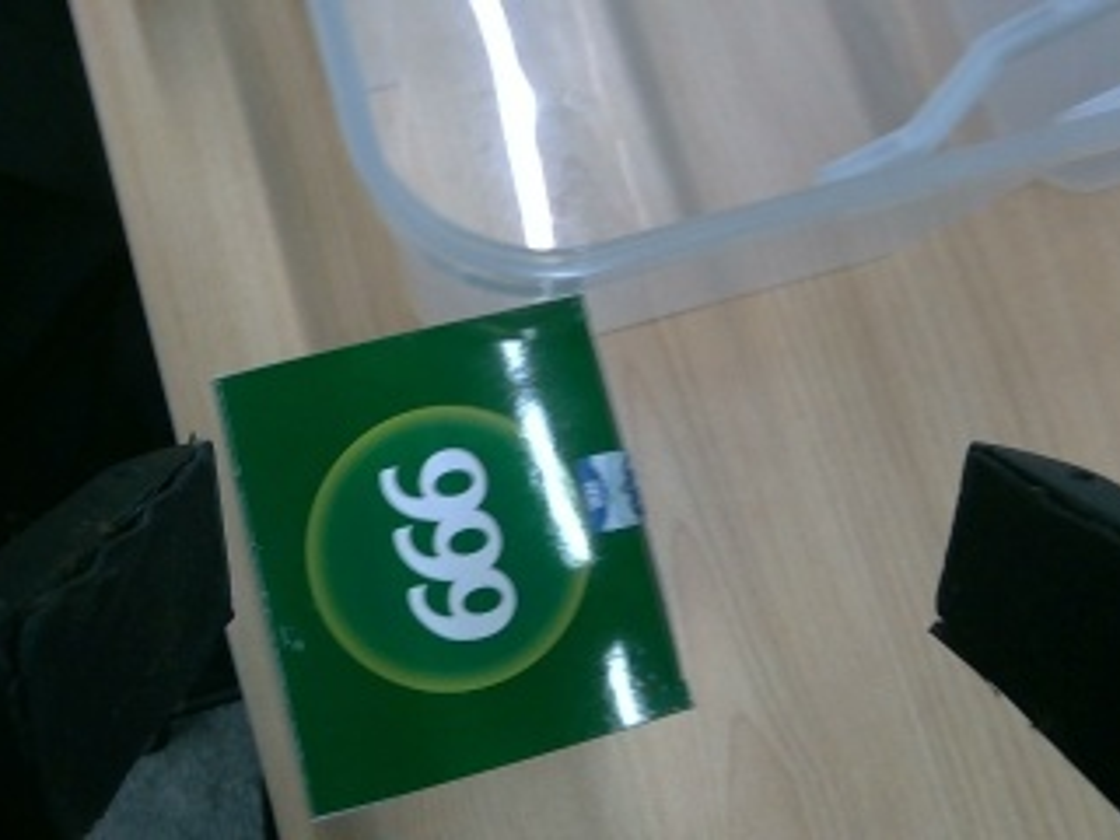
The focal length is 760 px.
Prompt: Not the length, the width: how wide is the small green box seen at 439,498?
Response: ~72 millimeters.

